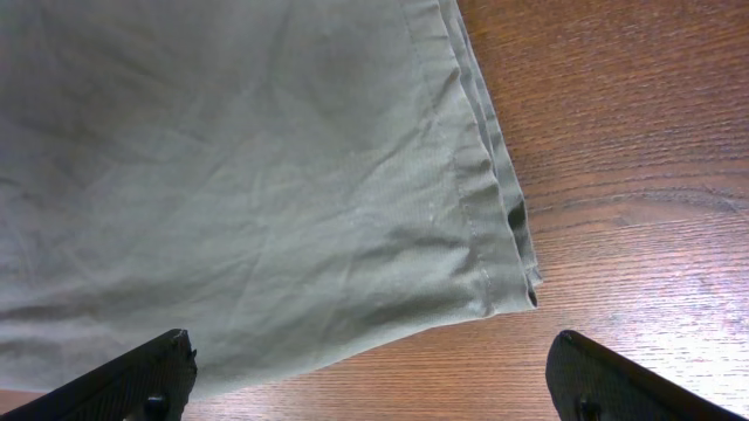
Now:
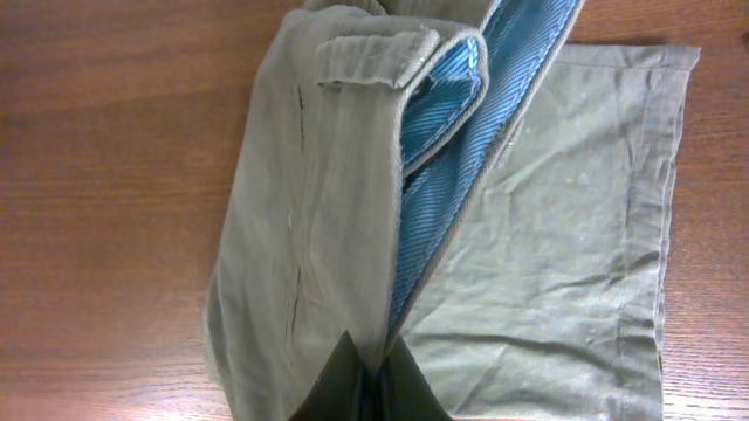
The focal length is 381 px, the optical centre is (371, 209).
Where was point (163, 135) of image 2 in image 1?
out of view
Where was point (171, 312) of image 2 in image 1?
out of view
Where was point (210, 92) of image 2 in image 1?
out of view
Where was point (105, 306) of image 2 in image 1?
out of view
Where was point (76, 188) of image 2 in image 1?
out of view
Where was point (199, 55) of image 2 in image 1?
out of view
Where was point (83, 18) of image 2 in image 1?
out of view
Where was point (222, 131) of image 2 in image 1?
out of view
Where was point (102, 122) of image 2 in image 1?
out of view
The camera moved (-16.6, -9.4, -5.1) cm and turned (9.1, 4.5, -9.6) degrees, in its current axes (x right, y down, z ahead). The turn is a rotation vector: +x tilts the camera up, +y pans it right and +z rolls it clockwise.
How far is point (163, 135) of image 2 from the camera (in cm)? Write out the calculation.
In image 1: out of view, so can't triangulate
Depth by eye: about 34.1 cm
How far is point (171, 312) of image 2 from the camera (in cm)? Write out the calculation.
In image 1: out of view, so can't triangulate
Depth by eye: about 33.6 cm
